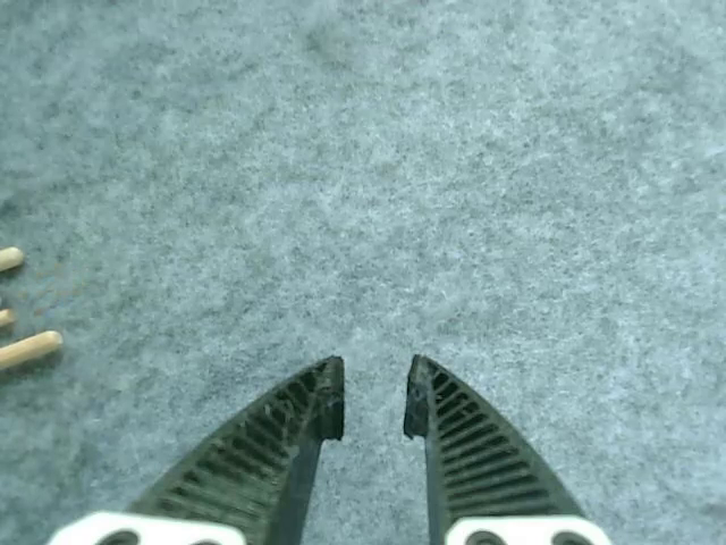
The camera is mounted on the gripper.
Of the surface at (6,424) and the surface at (62,72), the shallower in depth is the surface at (6,424).
The distance from the camera to the surface at (354,161) minus the distance to the surface at (306,417) comes out to 0.065 m.
In camera coordinates, the surface at (429,386) has a depth of 0.110 m.
